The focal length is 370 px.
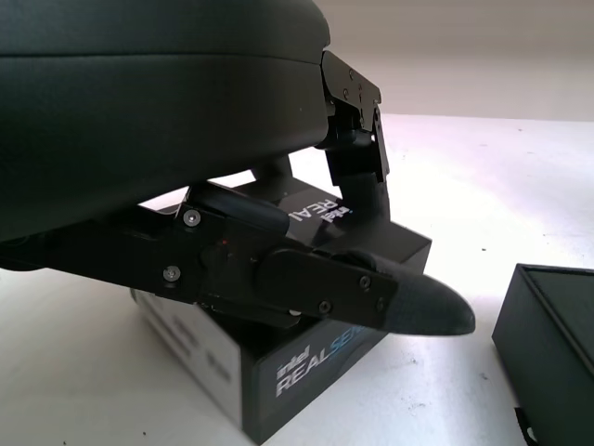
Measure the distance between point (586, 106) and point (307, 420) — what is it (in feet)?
1.49

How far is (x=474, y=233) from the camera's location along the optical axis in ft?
0.65

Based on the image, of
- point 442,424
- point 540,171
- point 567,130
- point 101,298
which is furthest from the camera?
point 567,130

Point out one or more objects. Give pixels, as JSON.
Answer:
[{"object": "lid", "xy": [397, 242]}]

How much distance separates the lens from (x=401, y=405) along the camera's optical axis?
11.4 cm

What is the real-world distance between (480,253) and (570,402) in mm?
96

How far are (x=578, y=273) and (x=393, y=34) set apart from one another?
0.39 metres

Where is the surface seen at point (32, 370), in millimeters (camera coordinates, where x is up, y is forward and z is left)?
(-52, 124, 91)

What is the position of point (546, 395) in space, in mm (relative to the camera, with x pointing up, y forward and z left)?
(-50, 103, -71)

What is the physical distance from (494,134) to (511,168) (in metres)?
0.10

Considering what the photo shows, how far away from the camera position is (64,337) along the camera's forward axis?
135mm

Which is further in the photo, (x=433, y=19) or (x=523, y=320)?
(x=433, y=19)

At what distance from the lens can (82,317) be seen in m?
0.14

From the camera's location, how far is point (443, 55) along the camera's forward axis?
1.375 feet

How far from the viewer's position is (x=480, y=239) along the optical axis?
0.19 meters

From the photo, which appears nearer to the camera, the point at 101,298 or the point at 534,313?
the point at 534,313

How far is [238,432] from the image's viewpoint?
0.344ft

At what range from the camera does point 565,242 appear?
0.19 meters
